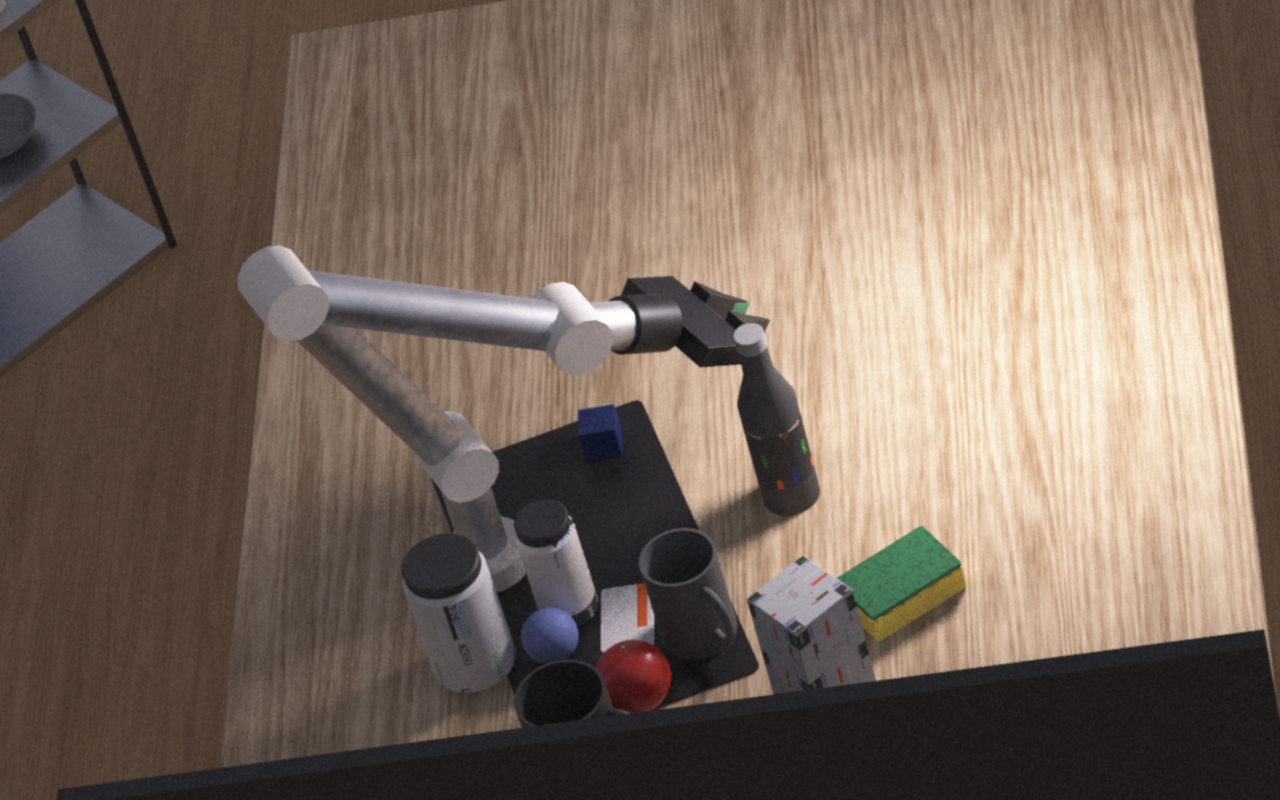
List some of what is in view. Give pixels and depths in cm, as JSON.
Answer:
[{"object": "box", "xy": [809, 630], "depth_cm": 433.7}, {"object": "sponge", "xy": [903, 582], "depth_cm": 454.7}]

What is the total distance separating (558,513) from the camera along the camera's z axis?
14.986ft

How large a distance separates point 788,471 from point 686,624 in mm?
212

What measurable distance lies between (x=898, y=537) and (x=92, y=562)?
5.311 feet

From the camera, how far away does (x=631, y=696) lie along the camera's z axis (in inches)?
177.14

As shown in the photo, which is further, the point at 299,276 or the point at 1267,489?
the point at 1267,489

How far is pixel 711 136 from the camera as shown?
5139 mm

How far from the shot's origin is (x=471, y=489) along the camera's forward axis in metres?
4.606

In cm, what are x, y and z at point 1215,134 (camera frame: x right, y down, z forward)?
(75.7, -34.9, 607.6)

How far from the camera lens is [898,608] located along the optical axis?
4.535m

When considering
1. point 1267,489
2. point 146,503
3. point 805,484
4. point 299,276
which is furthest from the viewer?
point 146,503

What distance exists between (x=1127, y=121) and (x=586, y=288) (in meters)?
0.614

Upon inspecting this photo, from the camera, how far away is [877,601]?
4.536 metres

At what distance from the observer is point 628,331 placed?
179.23 inches

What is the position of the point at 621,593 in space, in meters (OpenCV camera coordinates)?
(-0.019, 0.195, 4.664)

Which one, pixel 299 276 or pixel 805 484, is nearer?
pixel 299 276

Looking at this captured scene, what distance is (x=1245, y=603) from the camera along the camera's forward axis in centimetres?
448.5

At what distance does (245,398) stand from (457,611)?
1.631 metres
